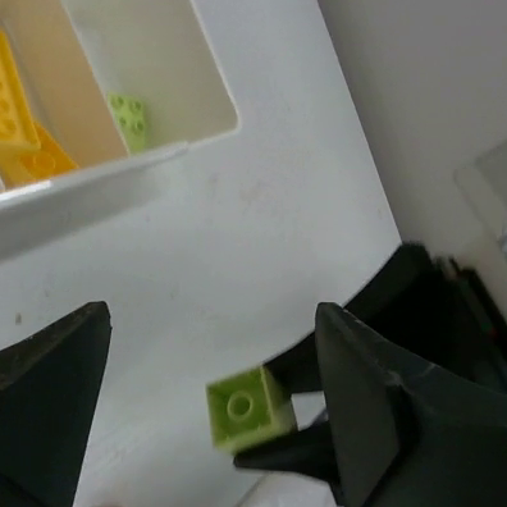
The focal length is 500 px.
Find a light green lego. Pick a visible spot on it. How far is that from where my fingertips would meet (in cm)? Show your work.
Where the fingertips would meet: at (218, 312), depth ≈ 14.9 cm
Light green lego: at (251, 411), depth ≈ 23.2 cm
Forward = object depth - fingertip depth = 23.2 - 14.9 = 8.3 cm
Right of the fingertips ≈ 1.2 cm
Down from the fingertips ≈ 5.5 cm
Straight-line distance = sqrt(forward^2 + right^2 + down^2) = sqrt(8.3^2 + 1.2^2 + 5.5^2) = 10.0 cm
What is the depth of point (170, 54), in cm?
36.1
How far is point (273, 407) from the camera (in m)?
0.23
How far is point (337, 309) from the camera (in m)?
0.14
